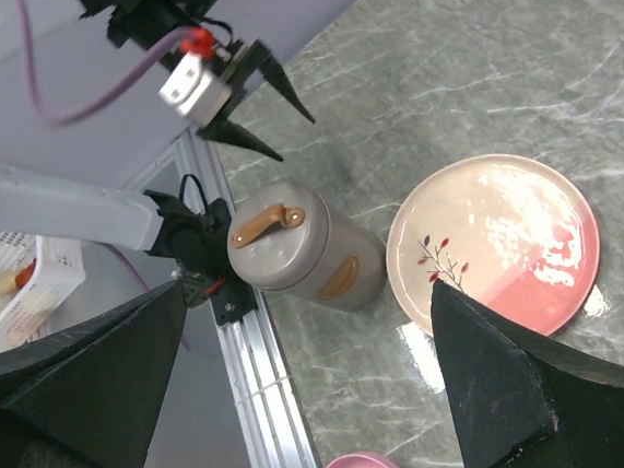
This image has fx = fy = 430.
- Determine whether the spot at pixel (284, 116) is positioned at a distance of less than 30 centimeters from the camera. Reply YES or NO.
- NO
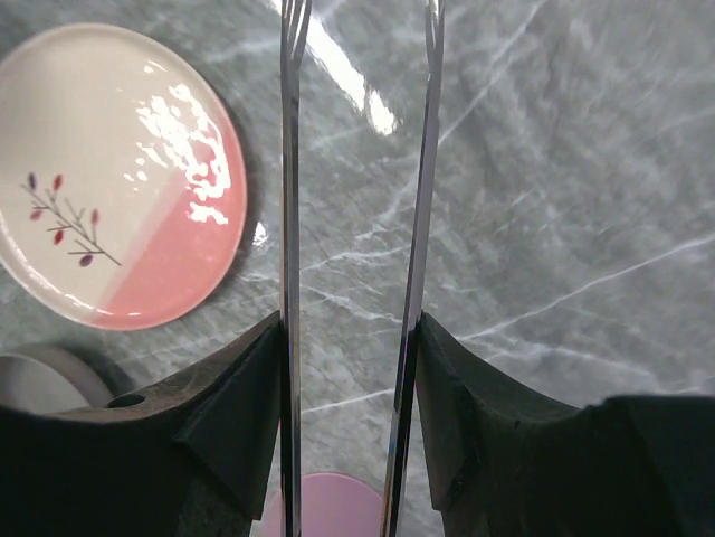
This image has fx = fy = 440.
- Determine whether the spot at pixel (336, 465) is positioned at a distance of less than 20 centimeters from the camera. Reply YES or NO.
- NO
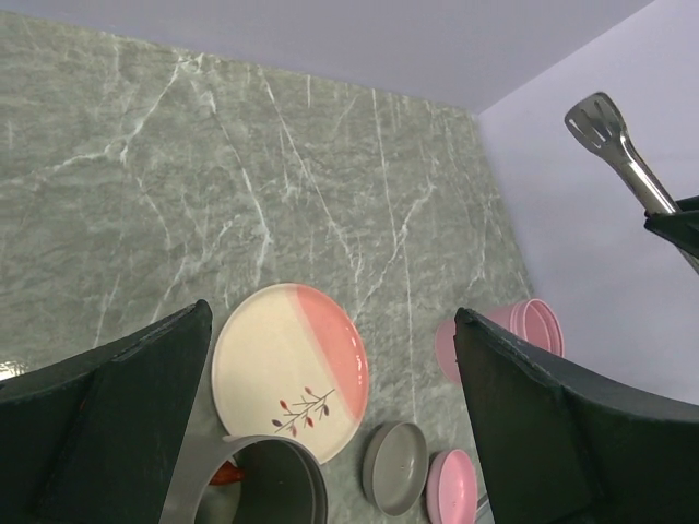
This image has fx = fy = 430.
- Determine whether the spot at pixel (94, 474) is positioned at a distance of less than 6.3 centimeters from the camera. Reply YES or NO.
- NO
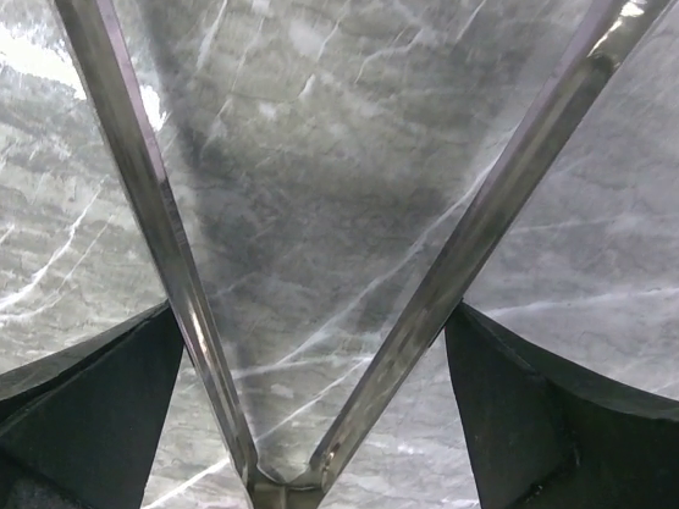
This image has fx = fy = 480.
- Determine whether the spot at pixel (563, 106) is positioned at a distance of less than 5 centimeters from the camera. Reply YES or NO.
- NO
